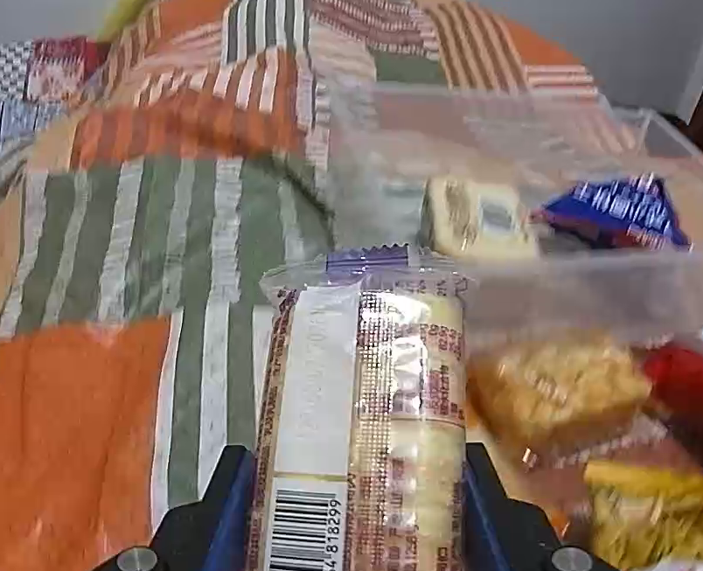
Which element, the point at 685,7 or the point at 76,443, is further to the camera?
the point at 685,7

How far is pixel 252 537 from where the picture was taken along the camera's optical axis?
0.089 m

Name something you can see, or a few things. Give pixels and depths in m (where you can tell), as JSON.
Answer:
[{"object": "blue packet", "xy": [618, 212], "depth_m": 0.292}, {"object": "cream packet", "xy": [478, 219], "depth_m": 0.267}, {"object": "clear plastic box", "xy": [575, 212]}, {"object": "patchwork quilt", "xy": [76, 387], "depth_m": 0.230}]

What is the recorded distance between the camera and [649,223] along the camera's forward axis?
0.922ft

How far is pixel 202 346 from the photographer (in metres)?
0.245

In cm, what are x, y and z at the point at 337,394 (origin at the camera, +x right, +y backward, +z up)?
(-0.3, -10.5, -2.1)

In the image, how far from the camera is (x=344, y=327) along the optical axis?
11.3 centimetres

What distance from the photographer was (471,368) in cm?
22.6

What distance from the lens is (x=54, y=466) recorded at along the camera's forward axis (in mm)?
201

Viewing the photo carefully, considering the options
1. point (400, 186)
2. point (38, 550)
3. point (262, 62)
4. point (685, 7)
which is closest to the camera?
point (38, 550)

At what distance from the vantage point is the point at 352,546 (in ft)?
0.286

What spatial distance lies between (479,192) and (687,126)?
7.909 feet

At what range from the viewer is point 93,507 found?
7.27 inches

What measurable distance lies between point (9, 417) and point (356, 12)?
26.02 inches

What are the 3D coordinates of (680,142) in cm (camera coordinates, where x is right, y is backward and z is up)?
(22.9, -31.8, 10.5)

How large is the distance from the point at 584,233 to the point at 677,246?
58 mm

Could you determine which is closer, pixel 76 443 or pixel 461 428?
pixel 461 428

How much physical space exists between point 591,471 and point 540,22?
191.9cm
